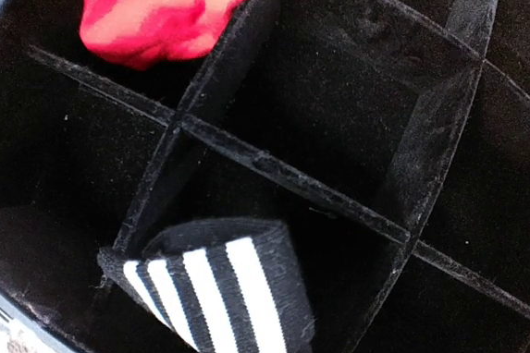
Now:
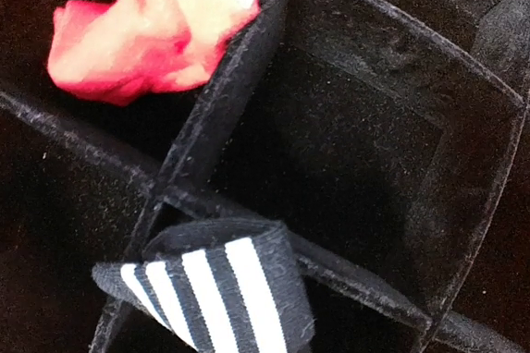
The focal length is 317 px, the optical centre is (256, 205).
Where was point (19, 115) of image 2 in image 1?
[58, 66]
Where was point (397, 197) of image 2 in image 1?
[379, 149]
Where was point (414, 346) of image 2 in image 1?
[397, 257]
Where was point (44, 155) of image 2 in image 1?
[66, 117]
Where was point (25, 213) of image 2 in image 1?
[44, 170]
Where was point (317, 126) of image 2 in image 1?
[308, 88]
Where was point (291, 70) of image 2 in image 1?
[285, 43]
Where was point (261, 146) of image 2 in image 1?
[259, 105]
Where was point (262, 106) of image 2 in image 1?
[260, 72]
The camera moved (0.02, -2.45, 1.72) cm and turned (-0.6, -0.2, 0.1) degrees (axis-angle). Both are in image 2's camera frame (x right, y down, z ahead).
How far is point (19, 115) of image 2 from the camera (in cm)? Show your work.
Match in image 1: (58, 66)
Lens distortion: too large to triangulate
Depth ~ 7.8 cm
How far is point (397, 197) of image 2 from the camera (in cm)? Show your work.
Match in image 1: (379, 149)
Lens distortion: too large to triangulate
Depth ~ 12.2 cm
